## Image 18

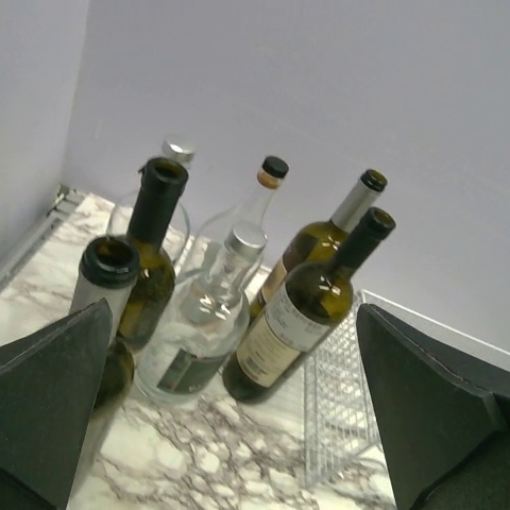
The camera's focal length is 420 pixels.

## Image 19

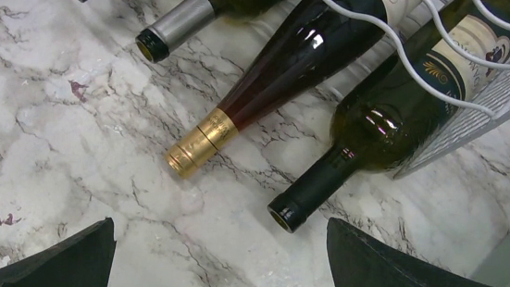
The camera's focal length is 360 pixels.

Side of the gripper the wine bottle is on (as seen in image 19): right
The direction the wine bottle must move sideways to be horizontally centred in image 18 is right.
